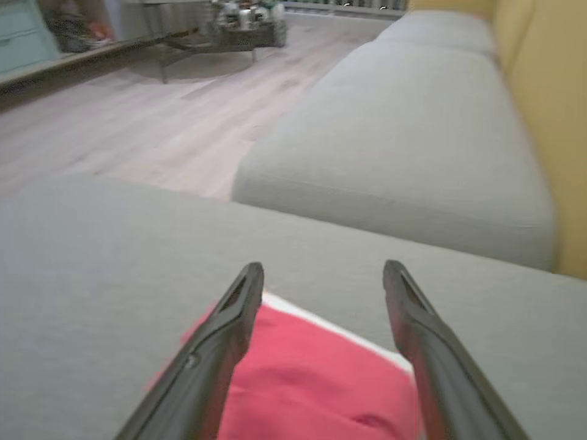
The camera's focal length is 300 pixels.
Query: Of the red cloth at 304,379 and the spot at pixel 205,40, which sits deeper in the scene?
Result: The spot at pixel 205,40
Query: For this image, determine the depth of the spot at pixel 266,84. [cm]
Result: About 202.8 cm
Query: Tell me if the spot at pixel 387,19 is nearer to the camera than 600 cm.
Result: Yep
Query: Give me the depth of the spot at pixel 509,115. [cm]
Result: About 68.3 cm
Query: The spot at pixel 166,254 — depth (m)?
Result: About 0.325 m
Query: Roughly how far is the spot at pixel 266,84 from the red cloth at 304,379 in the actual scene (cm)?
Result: About 210.9 cm
